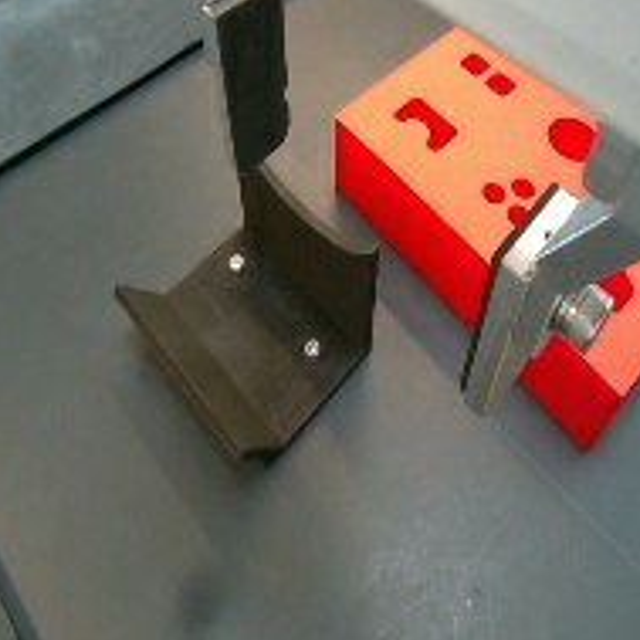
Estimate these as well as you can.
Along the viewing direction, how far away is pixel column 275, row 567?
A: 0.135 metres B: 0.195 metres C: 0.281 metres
C
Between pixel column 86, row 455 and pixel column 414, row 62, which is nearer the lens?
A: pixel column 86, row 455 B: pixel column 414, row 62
A
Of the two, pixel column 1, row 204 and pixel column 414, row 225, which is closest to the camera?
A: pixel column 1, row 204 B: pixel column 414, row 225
B
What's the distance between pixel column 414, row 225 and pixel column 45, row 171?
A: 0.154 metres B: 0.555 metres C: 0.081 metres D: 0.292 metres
D
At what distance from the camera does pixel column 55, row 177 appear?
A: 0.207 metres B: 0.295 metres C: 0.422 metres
C
